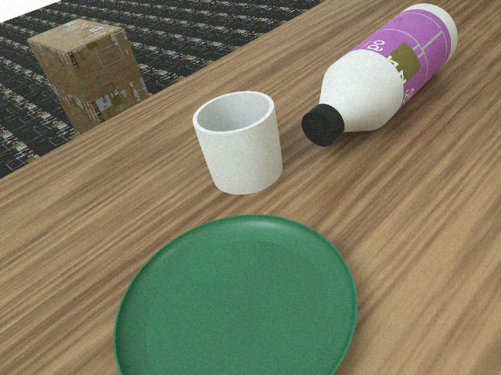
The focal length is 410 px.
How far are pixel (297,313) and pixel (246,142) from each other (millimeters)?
121 millimetres
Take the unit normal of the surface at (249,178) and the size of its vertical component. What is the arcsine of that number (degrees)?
3 deg
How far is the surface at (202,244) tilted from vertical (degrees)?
65 deg
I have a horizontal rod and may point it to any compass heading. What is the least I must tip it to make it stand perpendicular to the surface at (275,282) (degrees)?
90 deg
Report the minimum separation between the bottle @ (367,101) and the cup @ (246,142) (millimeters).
19 millimetres
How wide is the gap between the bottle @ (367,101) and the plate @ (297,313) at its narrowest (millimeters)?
75 millimetres
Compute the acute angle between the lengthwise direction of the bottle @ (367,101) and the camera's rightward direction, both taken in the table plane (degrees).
48 deg
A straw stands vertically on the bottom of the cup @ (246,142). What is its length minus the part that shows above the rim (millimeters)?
54 millimetres
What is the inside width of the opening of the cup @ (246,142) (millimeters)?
55 millimetres
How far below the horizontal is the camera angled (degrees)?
38 deg
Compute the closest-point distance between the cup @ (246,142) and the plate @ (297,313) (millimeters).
36 millimetres
